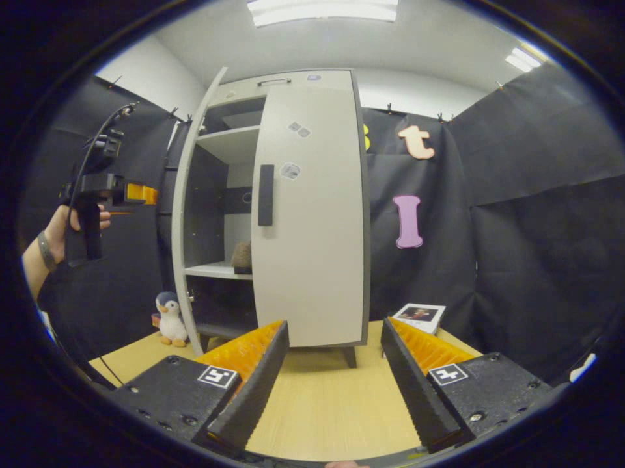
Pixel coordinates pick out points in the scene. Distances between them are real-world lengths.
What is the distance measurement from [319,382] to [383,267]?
28.39 inches

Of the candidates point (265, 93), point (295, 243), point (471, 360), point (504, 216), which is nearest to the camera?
point (471, 360)

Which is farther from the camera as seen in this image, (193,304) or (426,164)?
(426,164)

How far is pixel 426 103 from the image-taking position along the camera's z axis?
3.380 feet

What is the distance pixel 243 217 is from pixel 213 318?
43.8cm

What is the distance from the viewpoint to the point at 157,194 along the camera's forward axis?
942 mm

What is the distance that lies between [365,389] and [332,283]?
31.0cm

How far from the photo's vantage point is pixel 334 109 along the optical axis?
0.469 m

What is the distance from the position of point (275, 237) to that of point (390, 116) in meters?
1.203

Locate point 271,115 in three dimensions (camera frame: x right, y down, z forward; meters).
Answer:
(-0.113, -0.352, 0.454)

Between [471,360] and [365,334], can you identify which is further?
[365,334]

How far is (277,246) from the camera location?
433 millimetres

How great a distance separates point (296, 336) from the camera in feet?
1.394

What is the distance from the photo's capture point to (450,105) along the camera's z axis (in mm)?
993

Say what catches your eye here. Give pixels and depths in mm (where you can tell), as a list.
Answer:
- toy penguin (170, 318): 493 mm
- shoe cabinet (276, 214): 436 mm
- pale wooden worktop (328, 403)
- small box (419, 316): 618 mm

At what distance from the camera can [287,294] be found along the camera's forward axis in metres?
0.431

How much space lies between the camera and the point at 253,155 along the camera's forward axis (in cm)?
72.1

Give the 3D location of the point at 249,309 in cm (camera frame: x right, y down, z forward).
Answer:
(-21.8, 28.8, 64.6)
